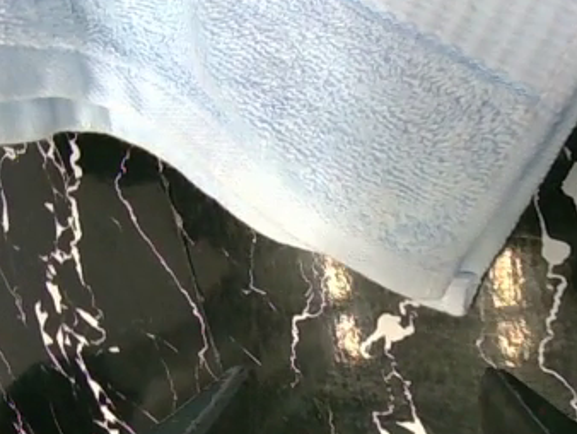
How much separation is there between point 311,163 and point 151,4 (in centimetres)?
5.9

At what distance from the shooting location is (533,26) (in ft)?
0.428

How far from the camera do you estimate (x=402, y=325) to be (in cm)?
19.2

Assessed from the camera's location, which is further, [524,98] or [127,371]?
[127,371]

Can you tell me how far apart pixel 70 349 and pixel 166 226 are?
0.326ft

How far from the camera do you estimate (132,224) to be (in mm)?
249

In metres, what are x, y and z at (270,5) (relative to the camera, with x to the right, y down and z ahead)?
(-0.004, -0.048, 0.164)

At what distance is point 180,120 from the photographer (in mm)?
192

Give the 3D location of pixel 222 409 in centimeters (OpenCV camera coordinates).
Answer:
(-1.1, 3.4, 11.7)

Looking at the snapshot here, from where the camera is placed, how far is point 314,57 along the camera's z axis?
15.9cm

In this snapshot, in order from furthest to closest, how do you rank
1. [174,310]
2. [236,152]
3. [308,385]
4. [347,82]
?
[174,310] → [308,385] → [236,152] → [347,82]

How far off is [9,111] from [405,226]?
0.112 m

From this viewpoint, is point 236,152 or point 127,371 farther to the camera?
point 127,371

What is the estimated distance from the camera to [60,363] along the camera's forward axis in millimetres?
310

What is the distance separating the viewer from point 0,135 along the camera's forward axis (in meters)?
0.197

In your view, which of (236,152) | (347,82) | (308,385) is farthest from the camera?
(308,385)

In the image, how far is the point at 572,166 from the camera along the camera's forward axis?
15.0cm

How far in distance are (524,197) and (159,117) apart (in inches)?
4.12

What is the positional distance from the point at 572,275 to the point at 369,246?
0.051 meters

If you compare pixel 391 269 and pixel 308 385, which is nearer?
pixel 391 269

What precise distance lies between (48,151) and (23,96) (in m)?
0.071

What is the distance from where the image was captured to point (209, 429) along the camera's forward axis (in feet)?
0.348

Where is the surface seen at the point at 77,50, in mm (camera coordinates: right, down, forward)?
(-56, -44, 194)
